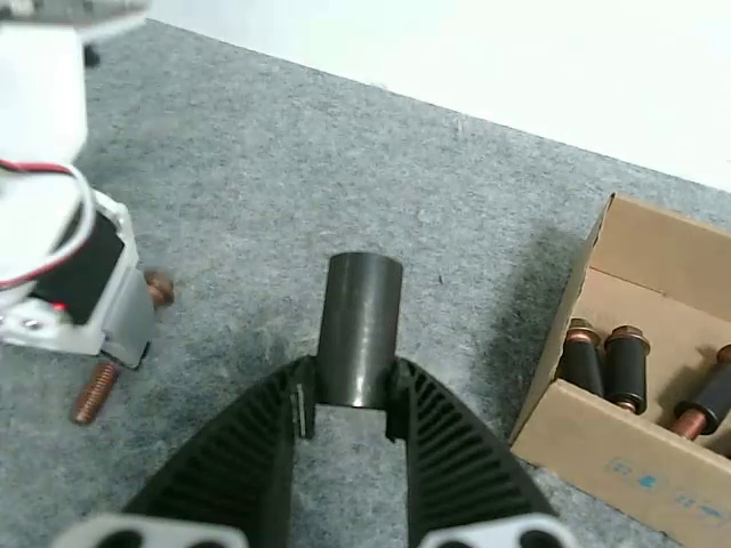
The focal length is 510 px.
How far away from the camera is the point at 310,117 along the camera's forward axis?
1.326ft

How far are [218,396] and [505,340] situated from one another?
0.453ft

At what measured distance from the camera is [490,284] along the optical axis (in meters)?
0.288

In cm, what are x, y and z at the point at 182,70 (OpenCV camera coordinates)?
(-16.6, -17.2, 43.6)

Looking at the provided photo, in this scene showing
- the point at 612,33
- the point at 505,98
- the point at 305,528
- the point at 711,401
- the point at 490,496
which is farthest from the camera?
the point at 505,98

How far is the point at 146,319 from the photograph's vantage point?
19.8 cm

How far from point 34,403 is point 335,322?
15.3cm

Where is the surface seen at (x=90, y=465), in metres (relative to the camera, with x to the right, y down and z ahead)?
(-0.106, 0.070, 0.189)

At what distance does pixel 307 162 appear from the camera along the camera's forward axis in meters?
0.356

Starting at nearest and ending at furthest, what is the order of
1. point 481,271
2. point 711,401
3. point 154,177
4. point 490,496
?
1. point 490,496
2. point 711,401
3. point 481,271
4. point 154,177

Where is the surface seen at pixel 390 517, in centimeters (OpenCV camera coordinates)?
(0.4, 8.9, 18.8)

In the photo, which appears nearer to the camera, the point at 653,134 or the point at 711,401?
the point at 711,401

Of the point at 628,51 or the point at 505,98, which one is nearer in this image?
the point at 628,51

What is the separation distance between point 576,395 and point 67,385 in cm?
19.8

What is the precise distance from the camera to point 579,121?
16.24 inches

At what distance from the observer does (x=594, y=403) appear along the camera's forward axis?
0.576ft

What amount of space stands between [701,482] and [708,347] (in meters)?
0.123

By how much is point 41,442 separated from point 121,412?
0.093ft

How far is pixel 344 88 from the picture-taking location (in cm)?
44.8

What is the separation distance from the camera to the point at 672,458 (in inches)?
6.78

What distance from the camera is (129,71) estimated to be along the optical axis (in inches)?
16.72

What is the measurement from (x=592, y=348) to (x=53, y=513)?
0.226 metres

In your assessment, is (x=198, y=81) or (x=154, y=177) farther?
(x=198, y=81)
